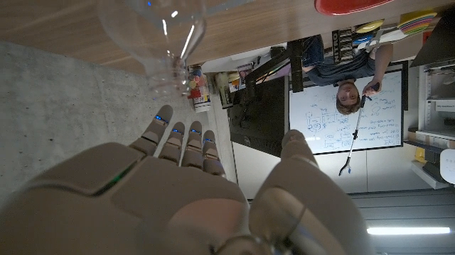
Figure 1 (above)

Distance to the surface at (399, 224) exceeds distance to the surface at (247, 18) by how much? 130 centimetres
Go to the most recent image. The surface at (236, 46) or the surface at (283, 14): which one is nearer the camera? The surface at (283, 14)
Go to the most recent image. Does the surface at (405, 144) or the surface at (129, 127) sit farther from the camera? The surface at (405, 144)
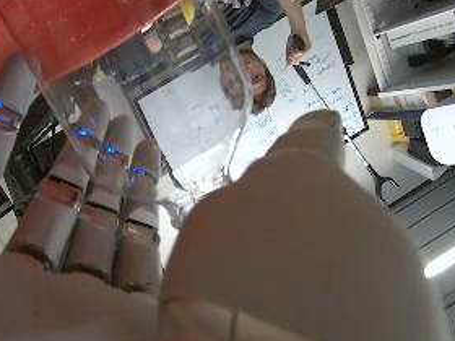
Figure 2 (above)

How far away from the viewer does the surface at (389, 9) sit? 231 centimetres
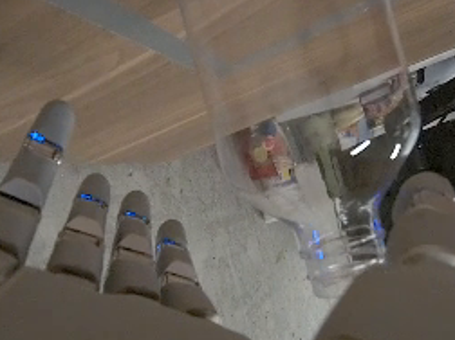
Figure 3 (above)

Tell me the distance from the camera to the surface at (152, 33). 23 centimetres
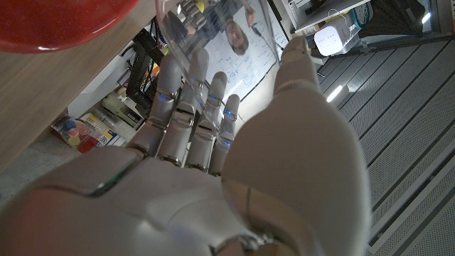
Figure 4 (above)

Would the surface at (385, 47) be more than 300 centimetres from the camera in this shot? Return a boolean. False
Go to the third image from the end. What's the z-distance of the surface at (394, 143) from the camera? 270 centimetres
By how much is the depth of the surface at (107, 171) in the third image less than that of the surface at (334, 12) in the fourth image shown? 108 centimetres
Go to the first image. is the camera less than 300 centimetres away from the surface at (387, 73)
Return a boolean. True
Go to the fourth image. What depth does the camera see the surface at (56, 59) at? 24 centimetres
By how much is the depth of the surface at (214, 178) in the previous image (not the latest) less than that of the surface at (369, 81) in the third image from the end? 164 centimetres
